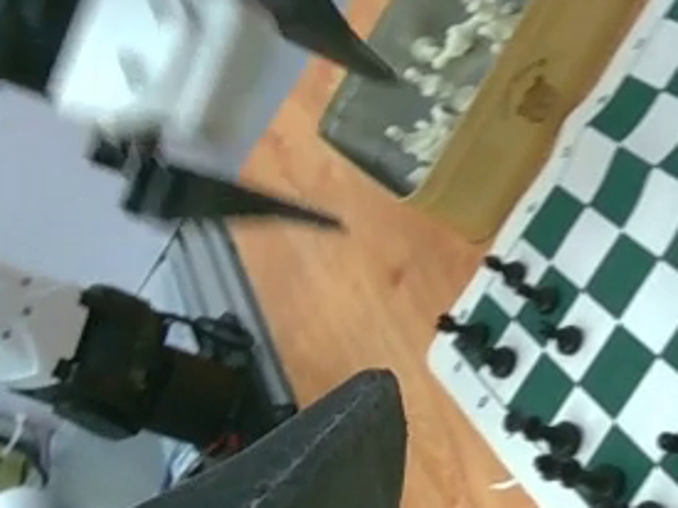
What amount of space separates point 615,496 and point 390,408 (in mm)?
349

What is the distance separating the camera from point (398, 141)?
75.2cm

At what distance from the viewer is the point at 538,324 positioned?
0.523 meters

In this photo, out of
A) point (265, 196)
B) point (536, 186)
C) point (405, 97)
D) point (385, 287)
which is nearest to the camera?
point (265, 196)

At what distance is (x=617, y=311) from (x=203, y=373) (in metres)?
0.356

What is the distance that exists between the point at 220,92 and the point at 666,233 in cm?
26.6

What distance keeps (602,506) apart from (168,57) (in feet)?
0.893

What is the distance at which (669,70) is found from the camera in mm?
546

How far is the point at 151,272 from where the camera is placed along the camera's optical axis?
1095mm

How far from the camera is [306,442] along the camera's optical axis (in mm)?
116

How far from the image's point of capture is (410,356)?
65.3cm

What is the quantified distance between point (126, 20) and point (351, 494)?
221mm

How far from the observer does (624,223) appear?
20.80 inches

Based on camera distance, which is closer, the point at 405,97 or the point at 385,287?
the point at 385,287

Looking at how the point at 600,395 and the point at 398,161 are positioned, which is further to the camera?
the point at 398,161

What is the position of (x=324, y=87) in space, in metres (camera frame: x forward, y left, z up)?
(0.940, 0.008, 0.143)

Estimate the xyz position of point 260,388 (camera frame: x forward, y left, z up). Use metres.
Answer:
(0.790, 0.051, -0.096)

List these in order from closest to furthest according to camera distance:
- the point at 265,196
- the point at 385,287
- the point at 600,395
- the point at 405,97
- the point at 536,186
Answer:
the point at 265,196
the point at 600,395
the point at 536,186
the point at 385,287
the point at 405,97

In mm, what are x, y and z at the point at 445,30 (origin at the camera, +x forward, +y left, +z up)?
(764, -77, 160)

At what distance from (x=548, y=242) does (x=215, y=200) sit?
0.226 m

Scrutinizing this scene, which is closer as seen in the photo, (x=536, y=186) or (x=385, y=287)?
(x=536, y=186)

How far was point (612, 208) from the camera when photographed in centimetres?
54.1

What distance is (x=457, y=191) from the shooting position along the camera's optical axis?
0.607m
